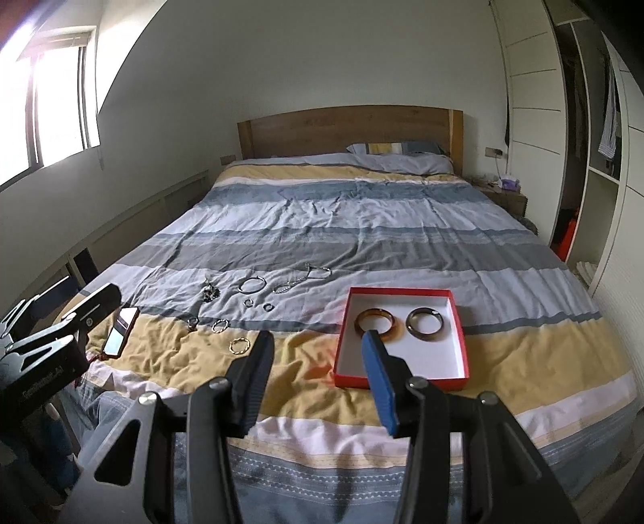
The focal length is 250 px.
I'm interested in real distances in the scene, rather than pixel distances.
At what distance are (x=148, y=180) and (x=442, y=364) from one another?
2.010 metres

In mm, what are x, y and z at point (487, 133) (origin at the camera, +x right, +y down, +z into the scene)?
(1405, -1148, 1456)

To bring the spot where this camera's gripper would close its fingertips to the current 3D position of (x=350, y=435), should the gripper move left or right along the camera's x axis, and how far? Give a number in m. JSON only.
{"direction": "right", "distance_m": 0.042}

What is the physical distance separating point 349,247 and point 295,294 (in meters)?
0.240

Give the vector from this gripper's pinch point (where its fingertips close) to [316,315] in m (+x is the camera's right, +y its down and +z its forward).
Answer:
(-0.006, 0.050, 0.352)

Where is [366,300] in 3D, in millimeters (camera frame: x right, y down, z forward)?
(97, 58, 493)

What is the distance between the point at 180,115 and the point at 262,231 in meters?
1.737

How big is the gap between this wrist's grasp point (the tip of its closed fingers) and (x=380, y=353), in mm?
41

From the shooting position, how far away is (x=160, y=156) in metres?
1.503

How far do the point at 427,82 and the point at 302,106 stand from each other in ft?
3.407

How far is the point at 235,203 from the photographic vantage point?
121.9 centimetres

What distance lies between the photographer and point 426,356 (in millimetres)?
372

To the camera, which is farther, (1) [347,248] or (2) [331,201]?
(2) [331,201]

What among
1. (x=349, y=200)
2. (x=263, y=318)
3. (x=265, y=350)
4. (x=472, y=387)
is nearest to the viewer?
(x=265, y=350)

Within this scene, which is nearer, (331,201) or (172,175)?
(331,201)

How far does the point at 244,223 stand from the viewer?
0.941 meters

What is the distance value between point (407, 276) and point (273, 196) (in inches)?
35.94

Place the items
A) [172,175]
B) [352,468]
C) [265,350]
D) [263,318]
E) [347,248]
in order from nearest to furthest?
[265,350]
[352,468]
[263,318]
[347,248]
[172,175]

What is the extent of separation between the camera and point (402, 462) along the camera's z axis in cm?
22.4

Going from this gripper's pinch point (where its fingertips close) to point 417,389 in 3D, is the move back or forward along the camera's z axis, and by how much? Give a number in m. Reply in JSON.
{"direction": "back", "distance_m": 0.057}

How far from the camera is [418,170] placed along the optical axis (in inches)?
57.12

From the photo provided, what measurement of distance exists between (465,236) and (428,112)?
55.62 inches

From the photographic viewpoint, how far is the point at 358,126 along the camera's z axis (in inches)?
65.25

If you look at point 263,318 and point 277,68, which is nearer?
point 263,318

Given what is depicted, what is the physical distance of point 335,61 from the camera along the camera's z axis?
1.420 m

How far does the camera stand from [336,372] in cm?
36.8

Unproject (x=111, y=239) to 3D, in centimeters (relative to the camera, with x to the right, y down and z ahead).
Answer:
(-135.0, -21.0, 117.8)
